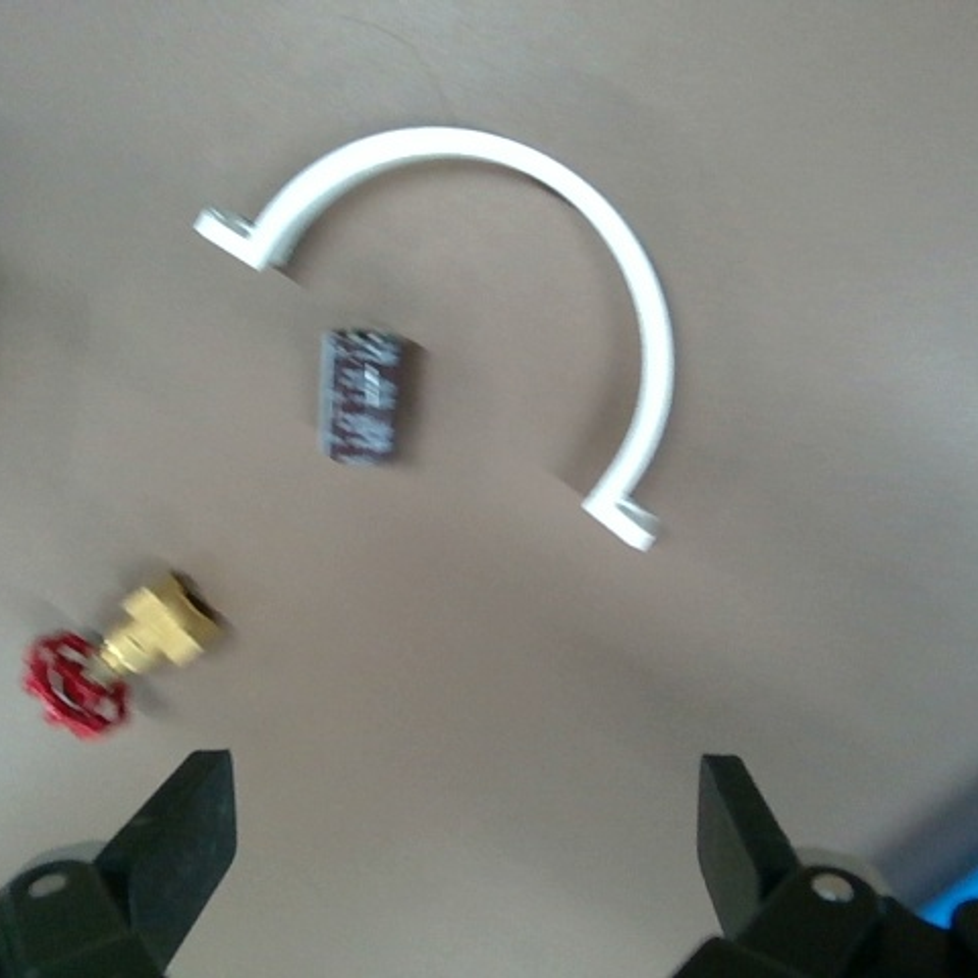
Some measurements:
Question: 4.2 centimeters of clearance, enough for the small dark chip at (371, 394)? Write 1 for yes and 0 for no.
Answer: 1

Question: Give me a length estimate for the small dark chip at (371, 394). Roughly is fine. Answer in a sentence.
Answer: Physically, the small dark chip at (371, 394) is about 2 inches in length.

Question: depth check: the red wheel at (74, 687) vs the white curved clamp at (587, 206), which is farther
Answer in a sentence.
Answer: Of the red wheel at (74, 687) and the white curved clamp at (587, 206), the more distant from the viewpoint is the red wheel.

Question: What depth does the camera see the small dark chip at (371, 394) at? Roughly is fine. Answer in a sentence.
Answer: The small dark chip at (371, 394) sits 11 inches from the camera.

